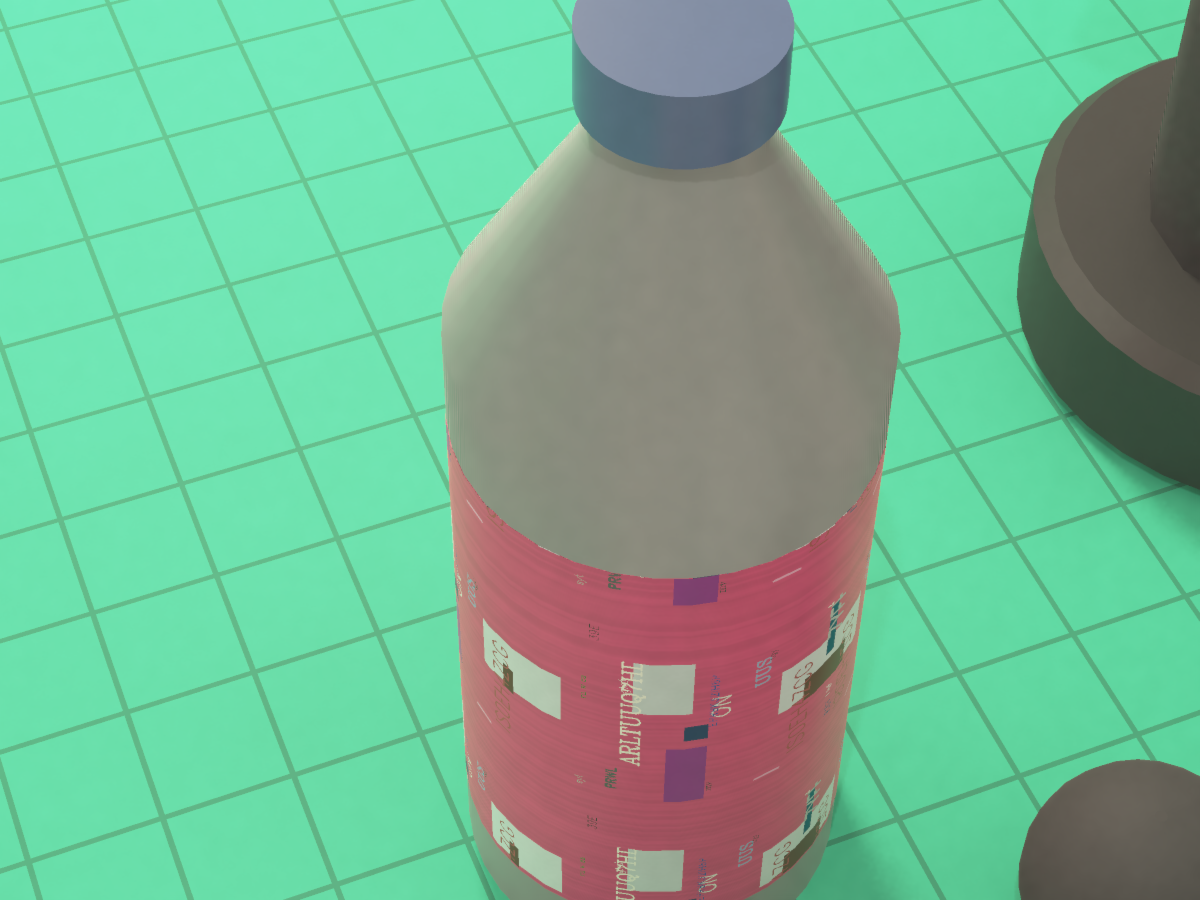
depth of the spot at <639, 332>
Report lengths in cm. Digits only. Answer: 36.0
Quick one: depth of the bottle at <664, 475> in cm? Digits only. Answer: 36.7
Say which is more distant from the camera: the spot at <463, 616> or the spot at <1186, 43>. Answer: spot at <1186, 43>
